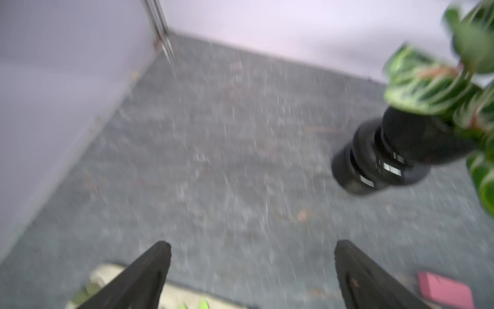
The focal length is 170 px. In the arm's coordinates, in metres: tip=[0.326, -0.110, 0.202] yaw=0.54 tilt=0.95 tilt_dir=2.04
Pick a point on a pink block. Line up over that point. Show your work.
Pink block: pixel (441, 290)
Going straight down, the gripper lands at: (238, 248)
Error right in the image ≈ 0.285 m
Error up in the image ≈ -0.051 m
Image right, in the arm's axes = (cos(yaw), sin(yaw)) = (cos(0.54), sin(0.54)) = (0.858, 0.514)
Image up, in the arm's axes = (-sin(yaw), cos(yaw)) = (-0.514, 0.858)
Move = error right · image right + error up · image up = 0.285 · (0.858, 0.514) + (-0.051) · (-0.514, 0.858) = (0.271, 0.103) m
Goal = tip + move = (0.326, -0.110) + (0.271, 0.103) = (0.597, -0.007) m
Length of the move = √(0.271² + 0.103²) = 0.290 m
Already lined up (within 0.02 m)? 0.290 ≥ 0.02, so no
